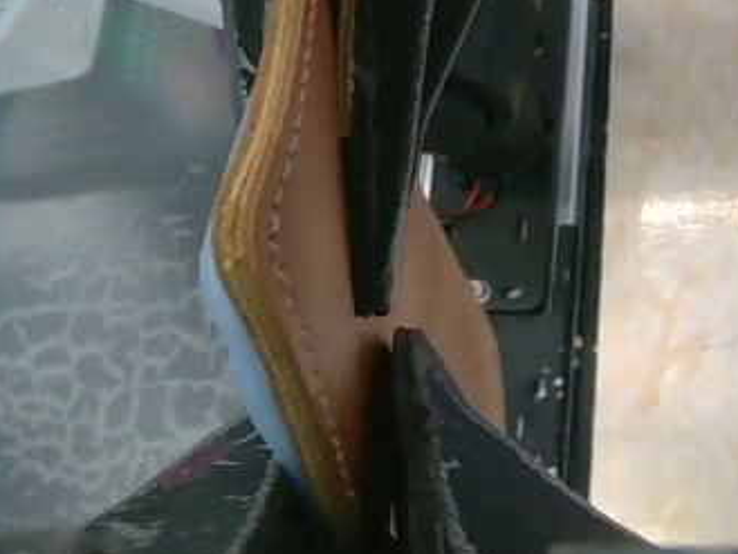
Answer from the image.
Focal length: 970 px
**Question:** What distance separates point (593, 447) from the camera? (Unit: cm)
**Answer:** 46.7 cm

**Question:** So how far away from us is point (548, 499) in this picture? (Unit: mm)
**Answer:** 85 mm

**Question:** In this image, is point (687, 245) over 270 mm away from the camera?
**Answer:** Yep

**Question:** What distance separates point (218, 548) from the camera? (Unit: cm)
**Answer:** 7.2 cm

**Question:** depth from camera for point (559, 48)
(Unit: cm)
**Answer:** 53.4 cm

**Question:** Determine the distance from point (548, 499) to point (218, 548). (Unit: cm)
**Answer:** 2.9 cm

